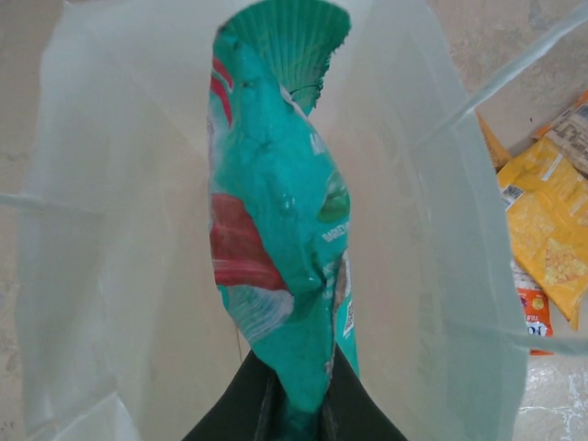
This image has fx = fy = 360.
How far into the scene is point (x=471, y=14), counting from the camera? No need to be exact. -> 396 mm
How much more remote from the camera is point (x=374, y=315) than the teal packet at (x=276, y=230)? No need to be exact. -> 302 mm
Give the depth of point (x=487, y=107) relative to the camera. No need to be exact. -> 384 mm
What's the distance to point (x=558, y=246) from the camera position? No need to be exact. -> 329 mm
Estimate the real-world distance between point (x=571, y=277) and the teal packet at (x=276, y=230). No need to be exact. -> 372 mm
